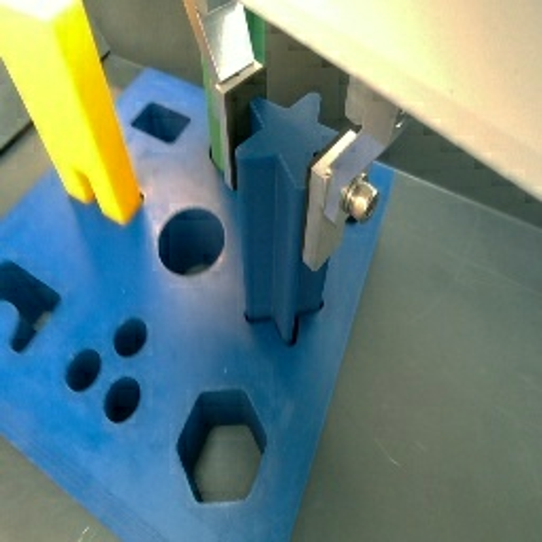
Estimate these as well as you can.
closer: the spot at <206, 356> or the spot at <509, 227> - the spot at <206, 356>
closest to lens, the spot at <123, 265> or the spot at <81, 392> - the spot at <81, 392>
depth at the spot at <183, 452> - 17.2 centimeters
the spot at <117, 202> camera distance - 20.8 centimeters
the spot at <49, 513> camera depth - 19.0 centimeters
